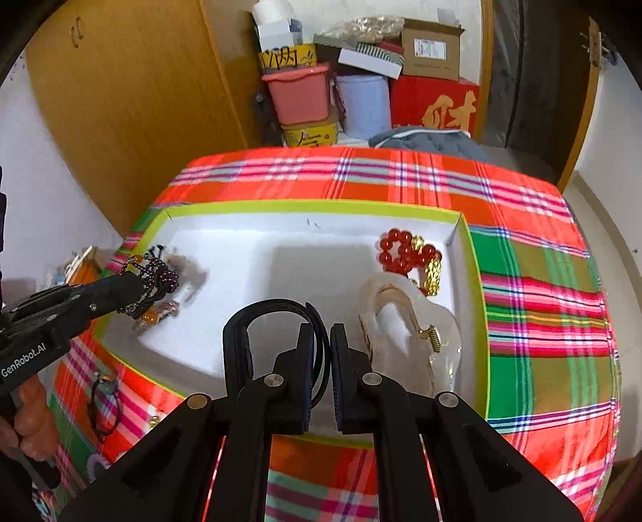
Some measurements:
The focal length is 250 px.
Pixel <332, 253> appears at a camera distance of 18.8 centimetres.
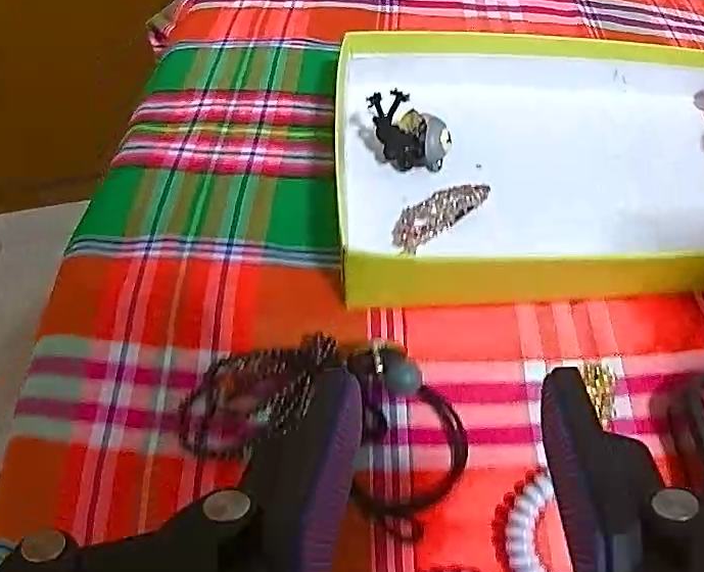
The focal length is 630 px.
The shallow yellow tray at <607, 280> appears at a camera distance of 23.2 centimetres.
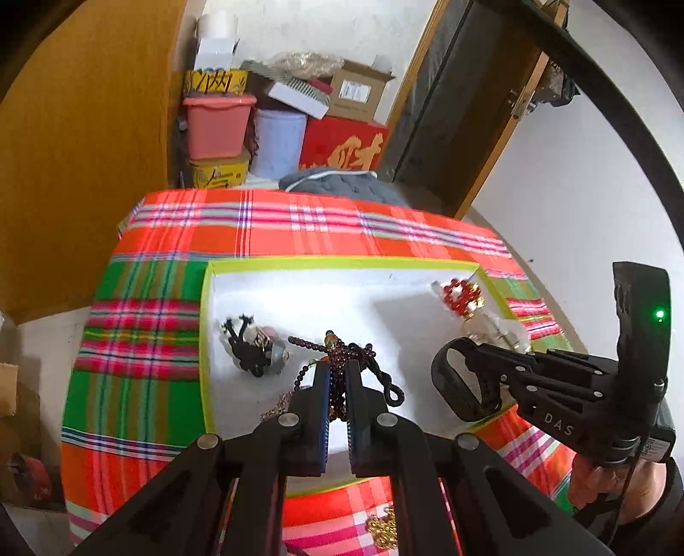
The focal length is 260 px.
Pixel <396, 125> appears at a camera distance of 140.0 centimetres.
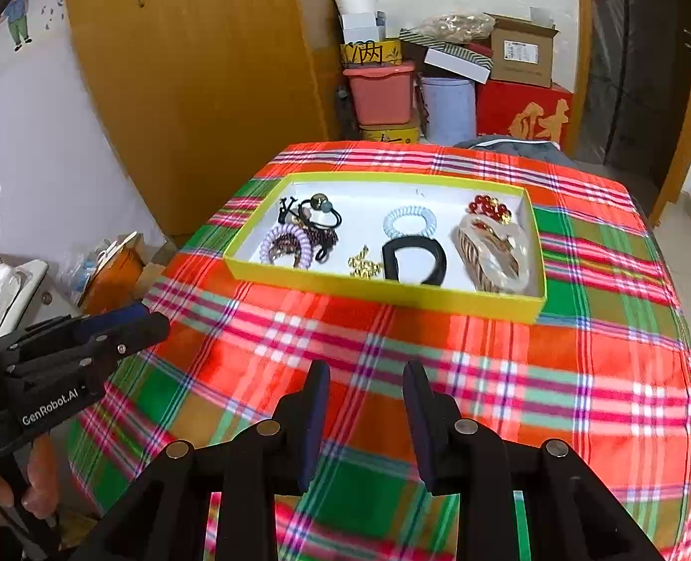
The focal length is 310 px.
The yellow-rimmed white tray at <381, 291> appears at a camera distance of 23.2 centimetres.
